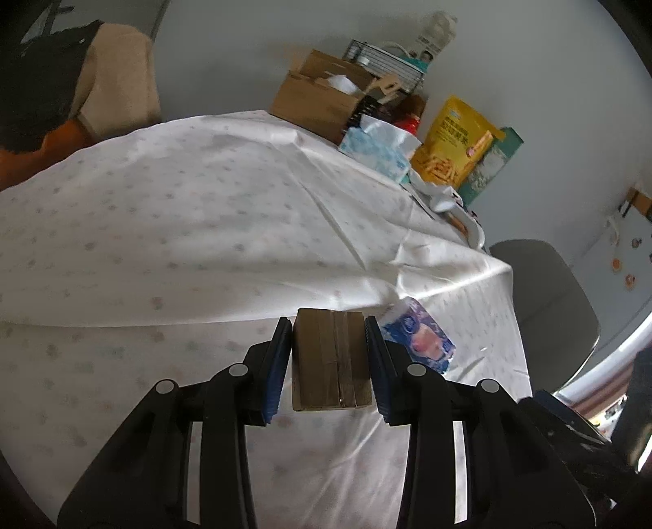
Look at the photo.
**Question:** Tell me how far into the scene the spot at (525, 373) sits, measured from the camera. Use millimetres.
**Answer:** I'd say 275 mm.

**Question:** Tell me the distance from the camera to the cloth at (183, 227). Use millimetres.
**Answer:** About 177 mm.

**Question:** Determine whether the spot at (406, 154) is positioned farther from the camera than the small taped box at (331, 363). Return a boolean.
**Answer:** true

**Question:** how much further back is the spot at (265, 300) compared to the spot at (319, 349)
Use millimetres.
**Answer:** That's about 53 mm.

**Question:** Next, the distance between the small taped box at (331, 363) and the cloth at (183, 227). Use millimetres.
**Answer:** Roughly 156 mm in a straight line.

